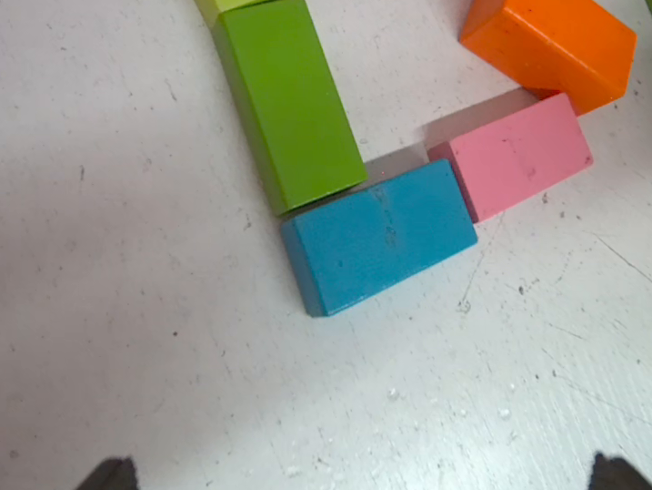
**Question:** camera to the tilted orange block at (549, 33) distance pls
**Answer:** 8.2 inches

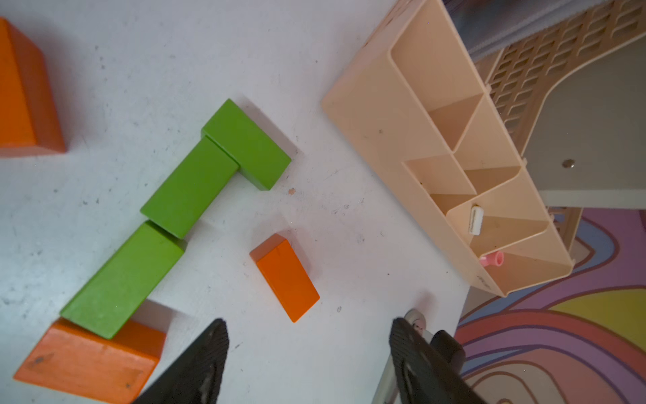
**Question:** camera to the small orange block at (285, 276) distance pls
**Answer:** 7.1 inches

